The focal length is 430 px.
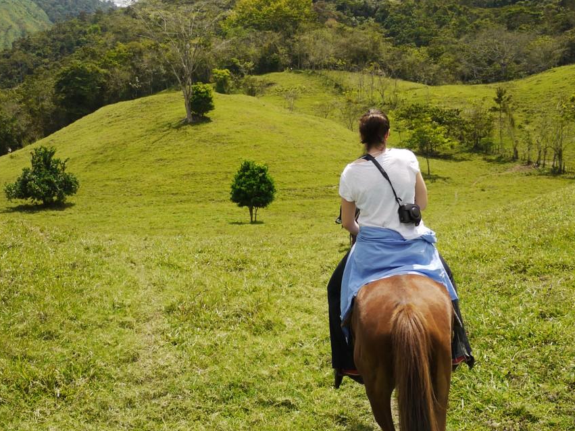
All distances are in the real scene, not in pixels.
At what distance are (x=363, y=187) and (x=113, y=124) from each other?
6024 cm

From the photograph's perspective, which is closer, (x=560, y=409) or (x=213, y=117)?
(x=560, y=409)

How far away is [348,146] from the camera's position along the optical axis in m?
51.9

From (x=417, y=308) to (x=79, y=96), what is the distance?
8352 centimetres

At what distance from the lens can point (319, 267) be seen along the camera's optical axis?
1087 cm

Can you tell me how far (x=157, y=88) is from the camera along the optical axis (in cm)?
7690

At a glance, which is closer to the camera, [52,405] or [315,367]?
[52,405]

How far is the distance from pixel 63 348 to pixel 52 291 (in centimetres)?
193

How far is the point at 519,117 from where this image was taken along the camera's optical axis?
210 feet

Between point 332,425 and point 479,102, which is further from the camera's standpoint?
point 479,102

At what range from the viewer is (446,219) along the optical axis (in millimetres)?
19801

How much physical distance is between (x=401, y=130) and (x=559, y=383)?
5706 cm

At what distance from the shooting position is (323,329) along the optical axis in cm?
768

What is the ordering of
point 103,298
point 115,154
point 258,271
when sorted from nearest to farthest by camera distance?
point 103,298, point 258,271, point 115,154

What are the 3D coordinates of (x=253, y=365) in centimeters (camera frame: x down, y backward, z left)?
(232, -653, 52)

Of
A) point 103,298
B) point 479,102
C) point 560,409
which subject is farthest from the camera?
point 479,102

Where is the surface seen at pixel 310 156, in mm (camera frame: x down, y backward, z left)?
(-6410, -46527, -2531)

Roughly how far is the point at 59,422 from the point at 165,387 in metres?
1.33

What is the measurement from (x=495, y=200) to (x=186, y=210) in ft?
88.1

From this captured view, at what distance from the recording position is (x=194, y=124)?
52447 millimetres

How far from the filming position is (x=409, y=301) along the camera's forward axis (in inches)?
144

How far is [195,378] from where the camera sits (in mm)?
6208

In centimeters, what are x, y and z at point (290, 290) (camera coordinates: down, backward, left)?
(167, -939, -7)
